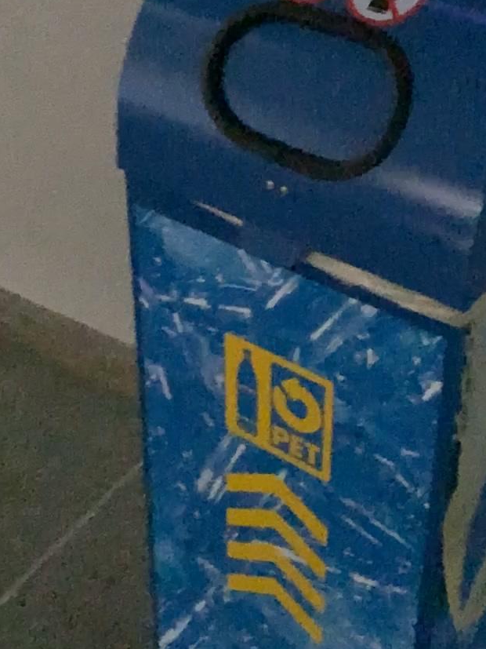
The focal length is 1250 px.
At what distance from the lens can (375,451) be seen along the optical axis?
1.16 m

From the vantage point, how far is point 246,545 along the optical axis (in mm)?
1379

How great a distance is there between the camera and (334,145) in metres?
1.02

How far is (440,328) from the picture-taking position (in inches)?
40.8

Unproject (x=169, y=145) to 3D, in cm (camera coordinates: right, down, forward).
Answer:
(-7, -16, 112)

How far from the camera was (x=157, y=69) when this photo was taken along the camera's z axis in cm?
110

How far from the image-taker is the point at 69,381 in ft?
7.47

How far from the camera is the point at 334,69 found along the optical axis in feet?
3.35

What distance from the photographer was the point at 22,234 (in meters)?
2.26

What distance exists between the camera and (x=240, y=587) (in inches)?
56.1
